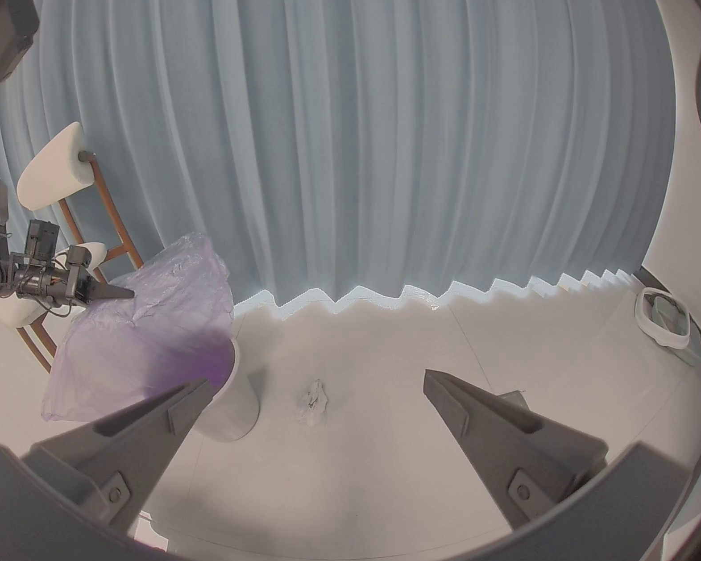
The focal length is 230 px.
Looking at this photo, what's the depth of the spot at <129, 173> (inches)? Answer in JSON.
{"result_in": 18.3}

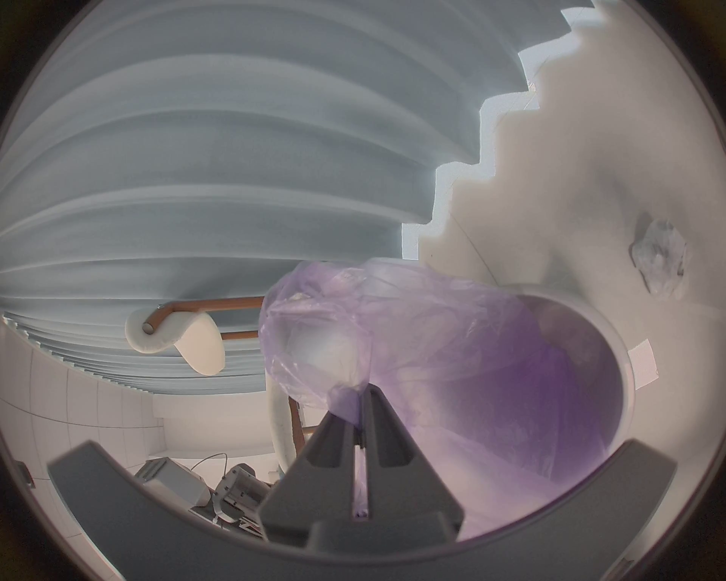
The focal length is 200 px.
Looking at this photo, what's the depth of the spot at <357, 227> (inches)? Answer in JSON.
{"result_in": 21.0}

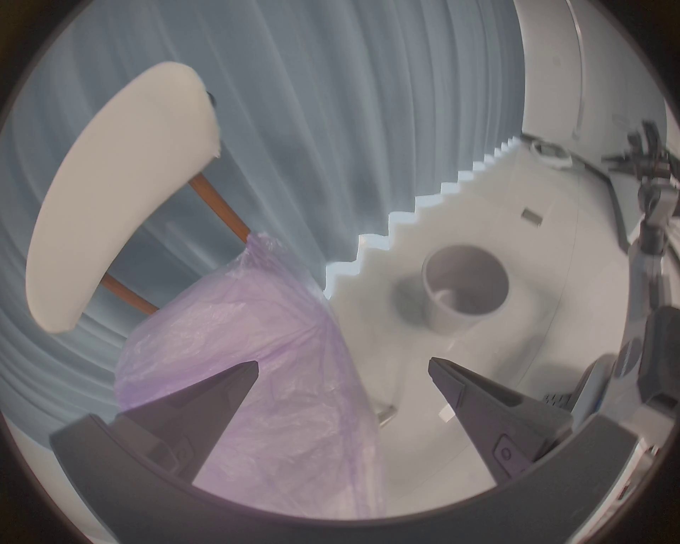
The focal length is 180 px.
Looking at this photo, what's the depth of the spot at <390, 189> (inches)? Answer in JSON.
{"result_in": 29.4}

